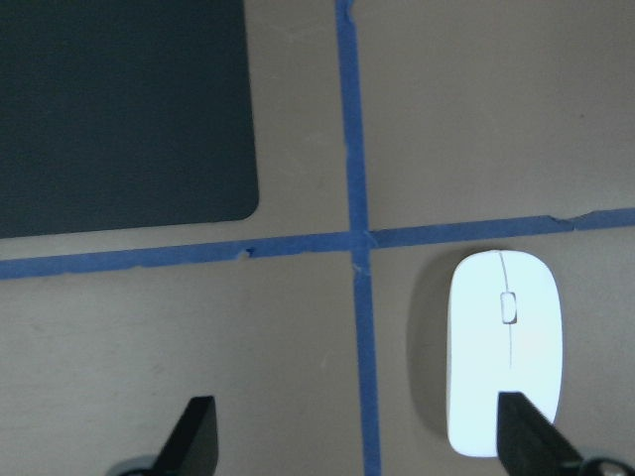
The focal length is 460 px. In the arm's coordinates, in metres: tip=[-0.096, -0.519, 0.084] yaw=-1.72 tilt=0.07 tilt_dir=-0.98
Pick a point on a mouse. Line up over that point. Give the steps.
Mouse: pixel (503, 302)
Where the gripper would land: (334, 334)
Offset right in the image ≈ 0.084 m
Offset up in the image ≈ 0.019 m
Image right, in the arm's axes = (cos(yaw), sin(yaw)) = (cos(-1.72), sin(-1.72)) = (-0.149, -0.989)
Image up, in the arm's axes = (-sin(yaw), cos(yaw)) = (0.989, -0.149)
Move = offset right × image right + offset up × image up = 0.084 × (-0.149, -0.989) + 0.019 × (0.989, -0.149) = (0.006, -0.086) m
New position = tip + move = (-0.096, -0.519) + (0.006, -0.086) = (-0.090, -0.605) m
Distance to move = √(0.006² + (-0.086)²) = 0.086 m
Lined up before the move (within 0.02 m)? 0.086 ≥ 0.02, so no
